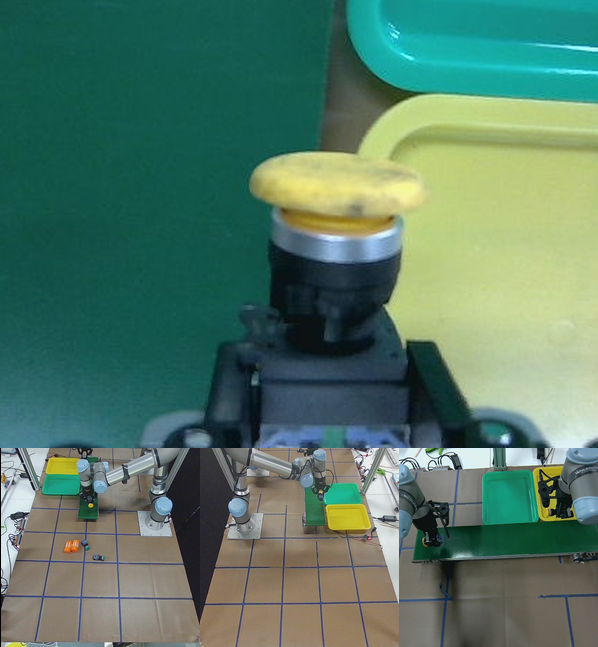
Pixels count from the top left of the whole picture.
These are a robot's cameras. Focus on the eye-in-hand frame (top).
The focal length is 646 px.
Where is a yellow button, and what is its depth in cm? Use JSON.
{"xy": [337, 185], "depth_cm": 14.4}
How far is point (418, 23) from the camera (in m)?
0.306
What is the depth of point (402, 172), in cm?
15.6
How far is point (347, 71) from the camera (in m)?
0.306
